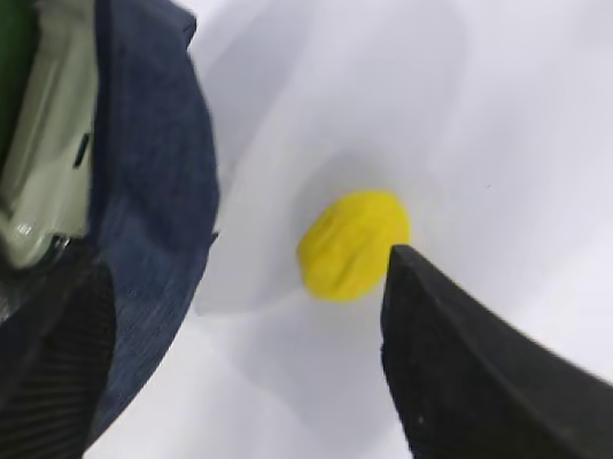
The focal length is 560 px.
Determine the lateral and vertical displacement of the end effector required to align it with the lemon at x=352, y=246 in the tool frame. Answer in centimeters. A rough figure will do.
Right by 7 centimeters and down by 11 centimeters
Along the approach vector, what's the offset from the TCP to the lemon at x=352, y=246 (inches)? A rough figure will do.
7 inches
